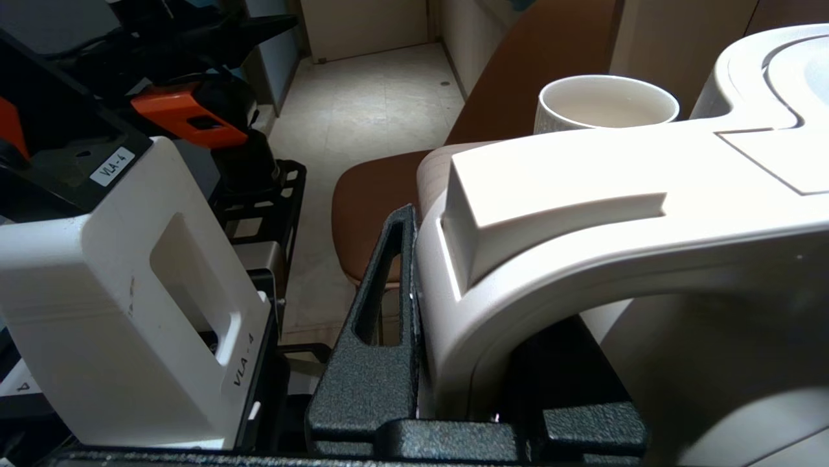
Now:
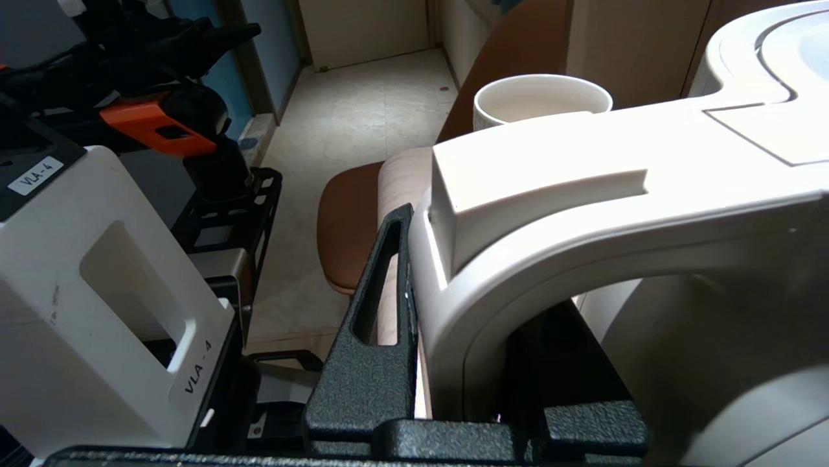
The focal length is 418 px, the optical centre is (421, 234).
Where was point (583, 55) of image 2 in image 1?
[628, 54]
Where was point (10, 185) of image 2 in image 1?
[92, 176]
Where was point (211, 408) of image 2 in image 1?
[257, 401]
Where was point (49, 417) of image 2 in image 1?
[110, 408]
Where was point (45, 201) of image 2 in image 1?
[121, 192]
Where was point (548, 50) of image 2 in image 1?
[572, 49]
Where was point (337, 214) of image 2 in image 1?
[355, 208]
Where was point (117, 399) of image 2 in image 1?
[180, 391]
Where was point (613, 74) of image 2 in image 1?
[657, 76]
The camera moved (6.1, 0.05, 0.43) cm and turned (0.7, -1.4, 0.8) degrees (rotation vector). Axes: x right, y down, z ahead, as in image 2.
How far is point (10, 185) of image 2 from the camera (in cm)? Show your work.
In image 1: (92, 176)
Lens distortion: too large to triangulate
Depth ≈ 26.9 cm
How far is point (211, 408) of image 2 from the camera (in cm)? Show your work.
In image 1: (257, 401)
Lens distortion: small
Corrected for the turn = (257, 401) rotated by (-0.7, 1.4, -0.8) degrees = (270, 408)
Parallax in x = 270 - 211 = 59 px
Pixels from centre = 270 - 421 = -151 px
Depth = (focal length × move right - pixels from centre × move ahead) / parallax = (418 × 6.1 - (-151) × 0.43) / 59 = (2549.8 - (-64.93)) / 59 = 2614.73 / 59 = 44.3 cm
